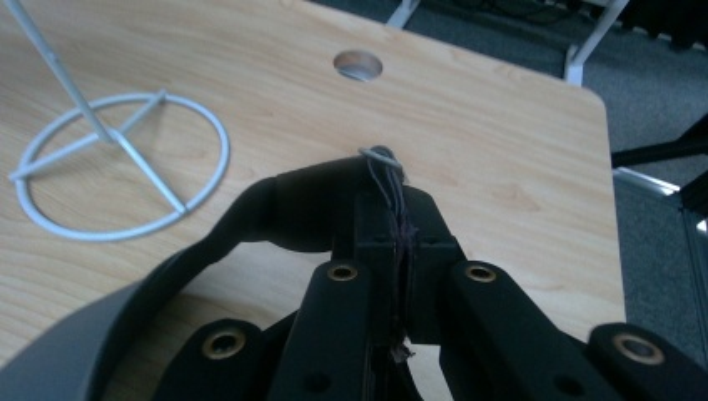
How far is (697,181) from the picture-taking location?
1097 millimetres

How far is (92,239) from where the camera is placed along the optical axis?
0.224m

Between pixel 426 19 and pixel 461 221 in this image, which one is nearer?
pixel 461 221

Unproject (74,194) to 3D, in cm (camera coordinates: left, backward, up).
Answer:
(18.9, -24.4, 0.4)

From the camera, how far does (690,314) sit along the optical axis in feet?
3.087

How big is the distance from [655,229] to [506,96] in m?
1.066

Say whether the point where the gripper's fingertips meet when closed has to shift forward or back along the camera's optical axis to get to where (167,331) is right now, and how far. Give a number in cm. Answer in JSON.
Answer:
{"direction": "forward", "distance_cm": 9.1}

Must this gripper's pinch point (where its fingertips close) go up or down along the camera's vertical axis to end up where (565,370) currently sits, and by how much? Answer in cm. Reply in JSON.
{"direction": "down", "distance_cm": 1.7}

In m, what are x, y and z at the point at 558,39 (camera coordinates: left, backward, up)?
(-0.932, -1.637, 0.730)

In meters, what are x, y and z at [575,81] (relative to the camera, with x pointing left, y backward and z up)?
(-0.867, -1.408, 0.465)

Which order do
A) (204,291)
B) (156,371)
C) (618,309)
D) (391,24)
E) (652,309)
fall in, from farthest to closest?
1. (391,24)
2. (652,309)
3. (618,309)
4. (204,291)
5. (156,371)

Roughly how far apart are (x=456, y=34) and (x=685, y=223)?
1078 millimetres

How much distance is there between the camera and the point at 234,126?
0.297 m

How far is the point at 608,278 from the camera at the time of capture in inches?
10.13

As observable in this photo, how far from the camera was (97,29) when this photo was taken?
1.137 feet

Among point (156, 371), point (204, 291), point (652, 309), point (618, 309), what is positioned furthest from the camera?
point (652, 309)

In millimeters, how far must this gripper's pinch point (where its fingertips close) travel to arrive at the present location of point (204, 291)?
152

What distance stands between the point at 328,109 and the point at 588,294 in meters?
0.246

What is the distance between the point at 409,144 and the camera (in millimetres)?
308

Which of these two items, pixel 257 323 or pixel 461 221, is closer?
pixel 257 323

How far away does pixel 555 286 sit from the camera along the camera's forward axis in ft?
0.816

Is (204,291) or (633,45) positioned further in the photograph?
(633,45)

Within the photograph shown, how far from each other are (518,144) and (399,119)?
0.109 meters

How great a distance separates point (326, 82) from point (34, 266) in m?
0.256

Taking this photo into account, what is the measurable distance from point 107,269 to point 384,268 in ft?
0.691

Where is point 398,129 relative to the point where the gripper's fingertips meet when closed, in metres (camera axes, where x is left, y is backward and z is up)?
(-0.030, -0.204, 0.068)

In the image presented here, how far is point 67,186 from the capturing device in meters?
0.247
